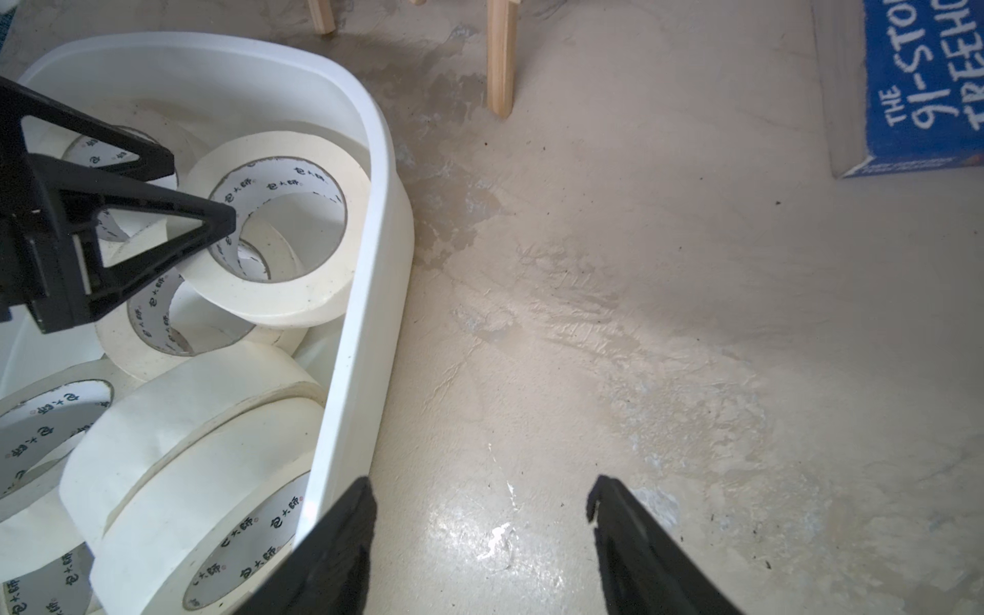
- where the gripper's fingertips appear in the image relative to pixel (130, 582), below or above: above
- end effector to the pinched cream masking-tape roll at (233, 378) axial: 8.0 centimeters
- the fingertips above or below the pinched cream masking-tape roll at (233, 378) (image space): below
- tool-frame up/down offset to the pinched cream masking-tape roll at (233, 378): down by 2.4 centimeters
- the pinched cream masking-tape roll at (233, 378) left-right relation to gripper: left
